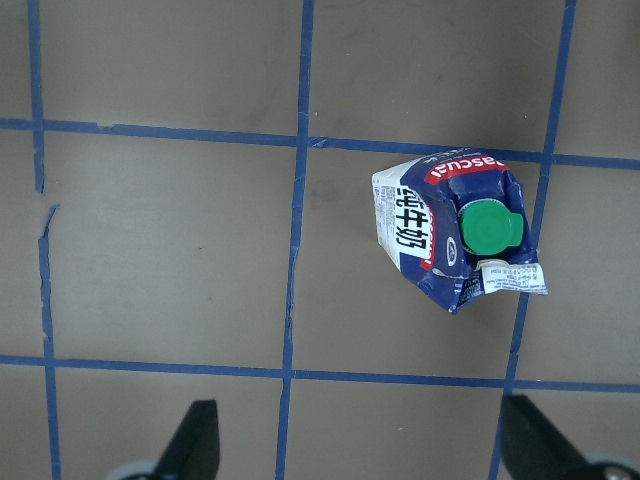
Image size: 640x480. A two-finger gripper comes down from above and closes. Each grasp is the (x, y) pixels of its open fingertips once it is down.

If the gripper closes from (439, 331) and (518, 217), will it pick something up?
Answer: No

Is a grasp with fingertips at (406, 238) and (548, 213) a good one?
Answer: Yes

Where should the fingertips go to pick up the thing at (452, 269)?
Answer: [[417, 308], [540, 228]]

